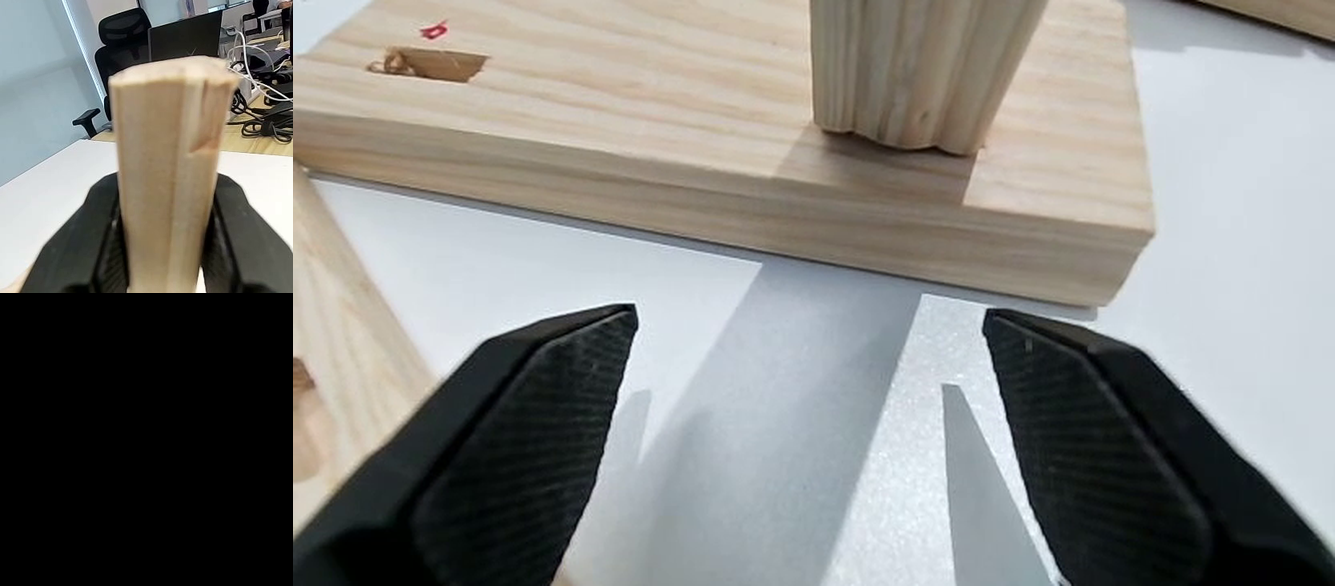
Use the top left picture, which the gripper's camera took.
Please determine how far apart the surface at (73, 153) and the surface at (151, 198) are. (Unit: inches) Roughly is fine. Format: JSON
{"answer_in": 26}
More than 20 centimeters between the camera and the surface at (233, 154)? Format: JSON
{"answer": true}
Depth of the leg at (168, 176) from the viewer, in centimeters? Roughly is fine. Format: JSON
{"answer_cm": 6}
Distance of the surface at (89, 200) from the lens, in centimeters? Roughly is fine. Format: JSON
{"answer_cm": 7}
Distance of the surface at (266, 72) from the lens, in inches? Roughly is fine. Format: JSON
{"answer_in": 30}
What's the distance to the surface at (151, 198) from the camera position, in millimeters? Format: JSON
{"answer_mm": 62}
